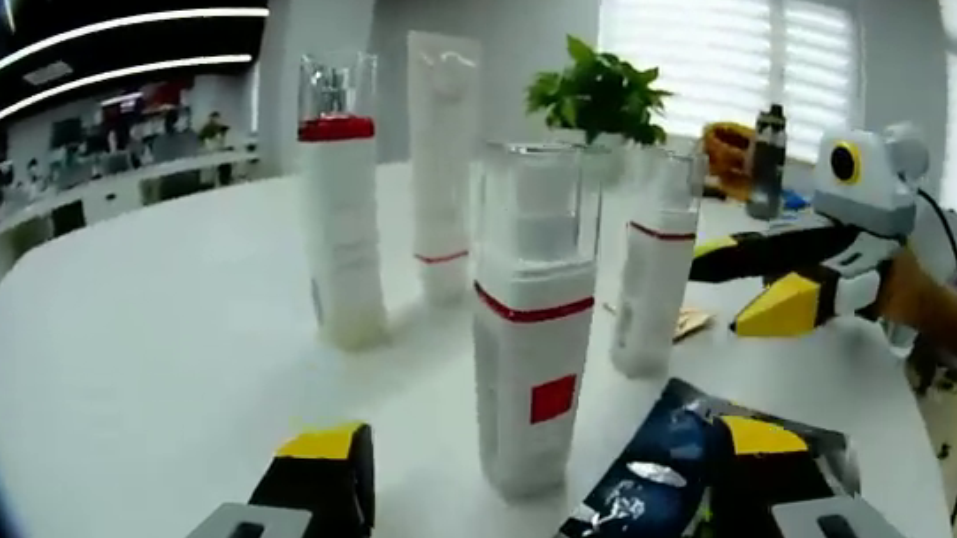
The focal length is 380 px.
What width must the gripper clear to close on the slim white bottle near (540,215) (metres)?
0.031 m
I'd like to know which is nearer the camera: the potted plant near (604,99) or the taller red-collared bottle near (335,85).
the taller red-collared bottle
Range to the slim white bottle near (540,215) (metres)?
0.088 m
